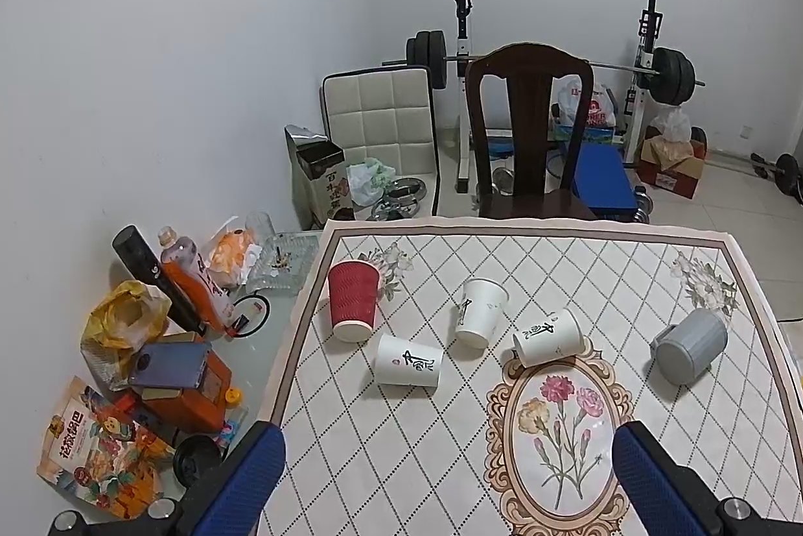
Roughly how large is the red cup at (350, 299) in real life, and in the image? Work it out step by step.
True size: about 12.7 cm
Edge pixels: (346, 341), (355, 260)
Size in pixels = sqrt((355 - 346)^2 + (341 - 260)^2) = 81 px
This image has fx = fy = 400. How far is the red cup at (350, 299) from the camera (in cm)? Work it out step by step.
Depth = focal length * true size / size in pixels = 400 * 12.7 / 81 = 62.7 cm
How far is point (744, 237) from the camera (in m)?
1.747
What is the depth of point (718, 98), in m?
1.885
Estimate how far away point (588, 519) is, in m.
0.424
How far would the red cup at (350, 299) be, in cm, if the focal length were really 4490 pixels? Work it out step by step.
Depth = focal length * true size / size in pixels = 4490 * 12.7 / 81 = 704.0 cm
